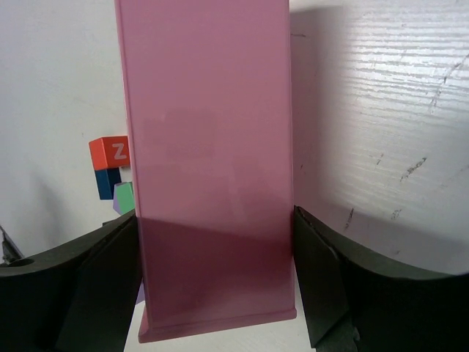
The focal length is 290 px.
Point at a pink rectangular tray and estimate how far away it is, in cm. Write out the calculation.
Location: (206, 62)
Edges: (133, 170), (291, 165)
Apparent span = sqrt((291 - 133)^2 + (170 - 165)^2) = 158 px
Actual span: about 6.7 cm
Distance from the camera = focal length * actual span / apparent span = 290 * 6.7 / 158 = 12.3 cm
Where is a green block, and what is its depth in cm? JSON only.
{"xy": [124, 190], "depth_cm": 25.8}
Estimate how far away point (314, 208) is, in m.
0.179
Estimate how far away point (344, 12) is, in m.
0.149
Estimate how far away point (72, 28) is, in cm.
32.8
